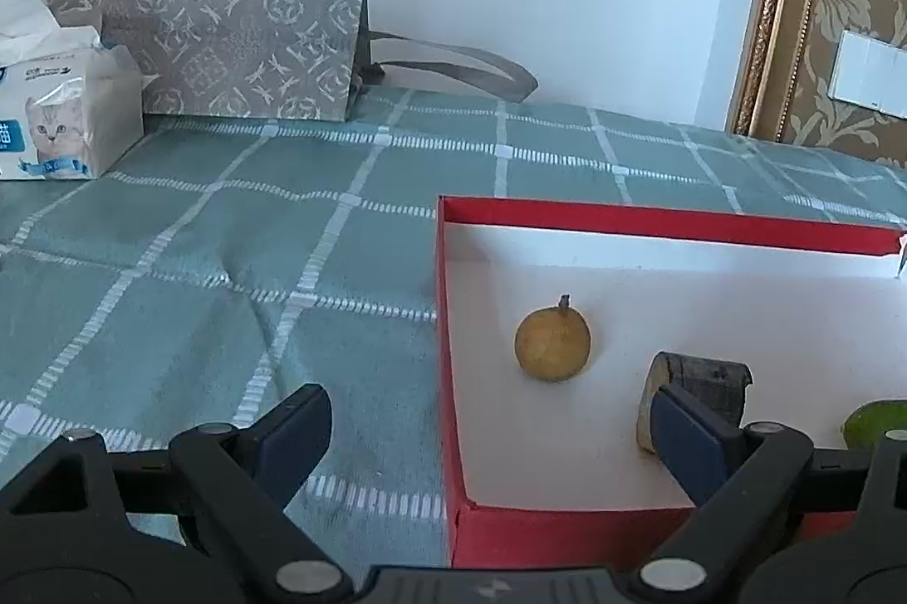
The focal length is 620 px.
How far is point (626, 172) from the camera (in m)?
0.471
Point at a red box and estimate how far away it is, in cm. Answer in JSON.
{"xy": [665, 221], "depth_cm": 33.0}
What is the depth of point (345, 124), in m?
0.475
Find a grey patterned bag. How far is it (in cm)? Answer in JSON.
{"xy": [208, 51], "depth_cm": 43.5}
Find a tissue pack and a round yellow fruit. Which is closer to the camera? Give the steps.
Tissue pack: pixel (42, 117), depth ≈ 31.4 cm
Round yellow fruit: pixel (553, 345), depth ≈ 23.4 cm
Comparison: 23.4 < 31.4
Answer: round yellow fruit
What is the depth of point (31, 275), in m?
0.250
